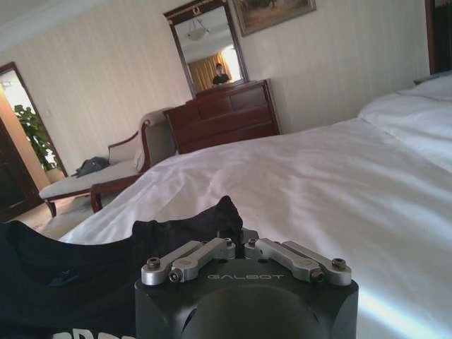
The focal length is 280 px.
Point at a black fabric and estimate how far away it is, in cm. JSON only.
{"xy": [96, 164], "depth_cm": 364.4}
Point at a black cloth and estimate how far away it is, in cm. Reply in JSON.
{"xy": [220, 79], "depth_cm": 321.6}
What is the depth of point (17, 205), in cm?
418.8
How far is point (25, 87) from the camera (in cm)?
386.1
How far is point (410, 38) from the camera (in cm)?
270.5
